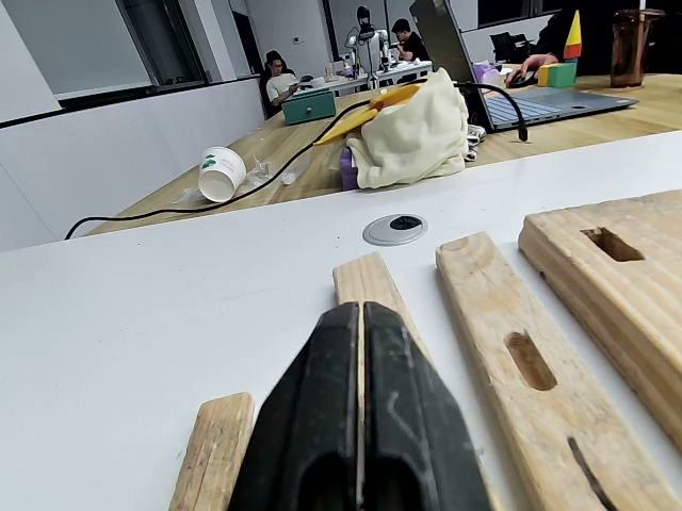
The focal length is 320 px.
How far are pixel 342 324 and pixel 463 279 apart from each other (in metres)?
0.125

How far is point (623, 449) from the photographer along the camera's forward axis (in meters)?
0.104

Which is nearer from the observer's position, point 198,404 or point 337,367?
point 337,367

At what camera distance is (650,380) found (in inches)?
4.90

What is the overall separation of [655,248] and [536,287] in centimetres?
5.9

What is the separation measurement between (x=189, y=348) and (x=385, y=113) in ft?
1.035

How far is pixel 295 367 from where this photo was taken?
0.068 metres

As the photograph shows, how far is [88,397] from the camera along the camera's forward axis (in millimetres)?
194

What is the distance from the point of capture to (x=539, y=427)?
11.5 cm

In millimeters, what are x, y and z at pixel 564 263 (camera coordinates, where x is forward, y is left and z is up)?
(177, -117, 8)

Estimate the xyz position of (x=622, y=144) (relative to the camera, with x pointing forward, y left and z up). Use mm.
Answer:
(351, -298, 147)

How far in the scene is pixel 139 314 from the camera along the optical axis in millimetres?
260

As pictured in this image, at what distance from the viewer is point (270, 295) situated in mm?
246

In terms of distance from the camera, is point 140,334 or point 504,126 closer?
point 140,334

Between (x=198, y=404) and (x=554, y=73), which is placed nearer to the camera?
(x=198, y=404)

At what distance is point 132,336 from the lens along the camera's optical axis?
23.7cm

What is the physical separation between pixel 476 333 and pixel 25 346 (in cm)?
33.4
